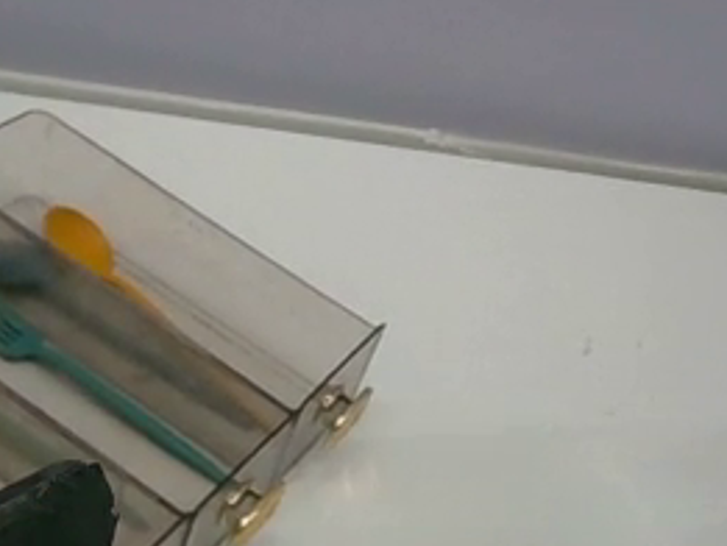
The camera is separated from the teal fork at (57, 363) by 56 cm.
The z-distance from the camera to the point at (59, 455) is 48 cm.
Seen from the camera, of the point at (291, 162) and the point at (544, 146) the further one is the point at (544, 146).
The camera sees the point at (525, 218) at a depth of 78 cm.
